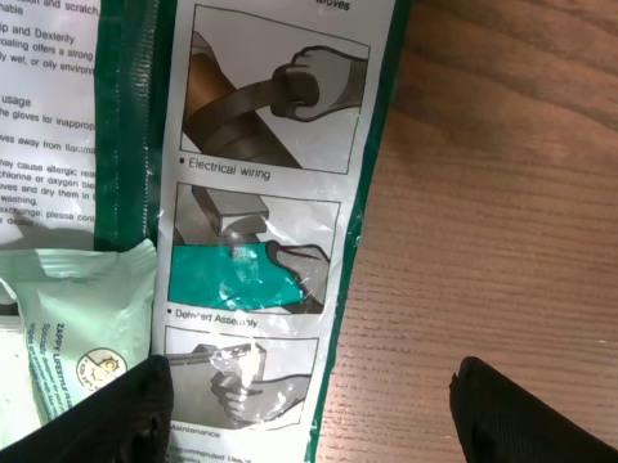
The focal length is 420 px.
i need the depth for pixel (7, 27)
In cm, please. 11.0 cm.
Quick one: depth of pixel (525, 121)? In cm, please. 14.0 cm.
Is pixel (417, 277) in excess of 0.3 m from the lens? Nope.
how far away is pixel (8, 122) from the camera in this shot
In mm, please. 117 mm.
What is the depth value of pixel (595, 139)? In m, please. 0.144 m.
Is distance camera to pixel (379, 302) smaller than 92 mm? Nope.
